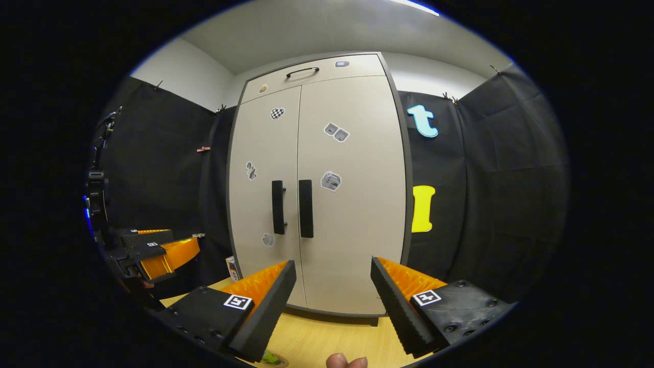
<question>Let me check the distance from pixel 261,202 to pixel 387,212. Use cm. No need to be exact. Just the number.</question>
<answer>32</answer>
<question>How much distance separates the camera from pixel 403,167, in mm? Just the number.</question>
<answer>331</answer>
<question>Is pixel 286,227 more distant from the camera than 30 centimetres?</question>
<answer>yes</answer>
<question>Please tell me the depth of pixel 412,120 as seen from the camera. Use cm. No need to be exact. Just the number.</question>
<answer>92</answer>
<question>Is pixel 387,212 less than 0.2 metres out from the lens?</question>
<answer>no</answer>
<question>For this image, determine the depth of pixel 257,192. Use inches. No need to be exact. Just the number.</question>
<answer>16</answer>
